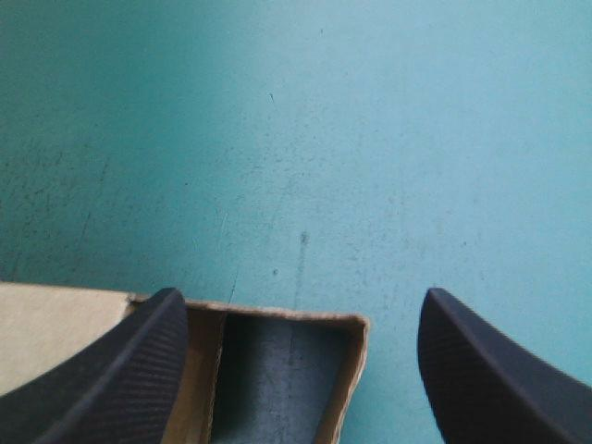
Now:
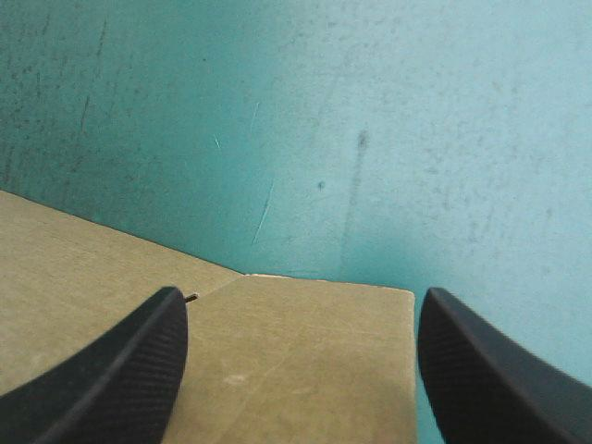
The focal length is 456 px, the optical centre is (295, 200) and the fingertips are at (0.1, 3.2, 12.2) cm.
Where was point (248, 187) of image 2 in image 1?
[219, 276]
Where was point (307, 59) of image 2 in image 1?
[262, 183]
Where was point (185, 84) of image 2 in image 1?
[170, 201]
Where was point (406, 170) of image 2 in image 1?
[335, 259]
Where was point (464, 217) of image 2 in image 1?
[379, 291]
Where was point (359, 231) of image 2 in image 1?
[305, 306]
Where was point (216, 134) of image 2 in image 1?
[194, 237]
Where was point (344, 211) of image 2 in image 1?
[293, 291]
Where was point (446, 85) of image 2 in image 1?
[358, 200]
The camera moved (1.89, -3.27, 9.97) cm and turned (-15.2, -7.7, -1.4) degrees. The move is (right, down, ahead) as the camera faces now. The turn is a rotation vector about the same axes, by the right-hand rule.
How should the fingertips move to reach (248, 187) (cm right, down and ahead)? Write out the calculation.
In image 1: (219, 276)
Lens distortion: small
Without the rotation = (219, 276) rotated by (15.2, 7.7, 1.4) degrees = (281, 153)
Disparity in y = 153 - 187 = -34 px
Pixels from centre = 153 - 200 = -47 px
Depth = (focal length * move down - pixels from centre * move ahead) / disparity = (456 * (-3.27) - (-47) * 9.97) / (-34) = (-1491.12 - (-468.59)) / (-34) = -1022.53 / (-34) = 30.1 cm
Right of the camera = (x - centre x) * depth / focal length = (248 - 295) * 30.1 / 456 = -3.1 cm
Down from the camera = (y - centre y) * depth / focal length = (187 - 200) * 30.1 / 456 = -0.9 cm
From the fingertips = (right, down, depth) - fingertips = (-3.1, -0.9, 30.1) - (0.1, 3.2, 12.2) = (-3.2, -4.1, 17.9) cm
Between the fingers? no
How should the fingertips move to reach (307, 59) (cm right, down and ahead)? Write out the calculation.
In image 1: (262, 183)
Lens distortion: small
Without the rotation = (262, 183) rotated by (15.2, 7.7, 1.4) degrees = (326, 57)
Disparity in x = 326 - 307 = 19 px
Pixels from centre = 326 - 295 = 31 px
Depth = (focal length * move right - pixels from centre * move ahead) / disparity = (456 * 1.89 - 31 * 9.97) / 19 = (861.84 - 309.07) / 19 = 552.77 / 19 = 29.1 cm
Right of the camera = (x - centre x) * depth / focal length = (307 - 295) * 29.1 / 456 = 0.8 cm
Down from the camera = (y - centre y) * depth / focal length = (59 - 200) * 29.1 / 456 = -9.0 cm
From the fingertips = (right, down, depth) - fingertips = (0.8, -9.0, 29.1) - (0.1, 3.2, 12.2) = (0.7, -12.2, 16.9) cm
Between the fingers? no
